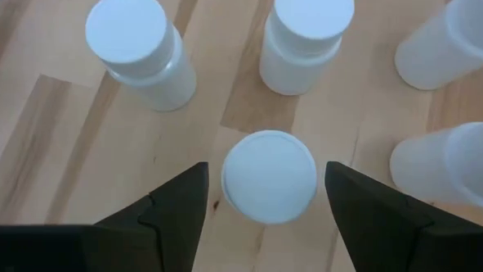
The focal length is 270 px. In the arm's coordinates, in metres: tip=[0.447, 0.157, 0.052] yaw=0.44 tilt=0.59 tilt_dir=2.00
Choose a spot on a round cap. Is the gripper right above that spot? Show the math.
Round cap: at (270, 168)
Spot straight below the gripper: (268, 170)
Error right in the picture ≈ -0.001 m
Error up in the picture ≈ 0.000 m
Picture right, in the arm's axes = (cos(yaw), sin(yaw)) = (cos(0.44), sin(0.44)) = (0.905, 0.426)
Picture up, in the arm's axes = (-sin(yaw), cos(yaw)) = (-0.426, 0.905)
Move = error right × picture right + error up × picture up = -0.001 × (0.905, 0.426) + 0.000 × (-0.426, 0.905) = (-0.001, 0.000) m
Goal = tip + move = (0.447, 0.157) + (-0.001, 0.000) = (0.446, 0.157) m
Distance to move = √((-0.001)² + 0.000²) = 0.001 m
Lined up (within 0.02 m)? 0.001 < 0.02, so yes
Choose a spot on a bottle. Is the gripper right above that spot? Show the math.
Bottle: at (133, 38)
Spot straight below the gripper: (268, 170)
Error right in the picture ≈ -0.058 m
Error up in the picture ≈ 0.054 m
Picture right, in the arm's axes = (cos(yaw), sin(yaw)) = (cos(0.44), sin(0.44)) = (0.905, 0.426)
Picture up, in the arm's axes = (-sin(yaw), cos(yaw)) = (-0.426, 0.905)
Move = error right × picture right + error up × picture up = -0.058 × (0.905, 0.426) + 0.054 × (-0.426, 0.905) = (-0.075, 0.024) m
Goal = tip + move = (0.447, 0.157) + (-0.075, 0.024) = (0.372, 0.181) m
Distance to move = √((-0.075)² + 0.024²) = 0.079 m
Lined up (within 0.02 m)? 0.079 ≥ 0.02, so no
